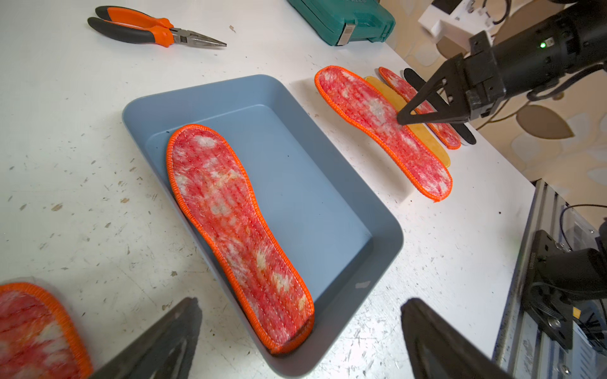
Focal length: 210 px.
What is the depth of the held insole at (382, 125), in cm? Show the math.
True span ≈ 24.4 cm
Edges: (323, 68), (450, 190)
Span in pixels = √((450 - 323)² + (190 - 68)²) = 176 px
Depth = focal length · true span / span in pixels = 210 · 24.4 / 176 = 29.1 cm
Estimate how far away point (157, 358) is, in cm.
6.8
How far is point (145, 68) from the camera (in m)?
0.28
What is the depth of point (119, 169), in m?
0.21
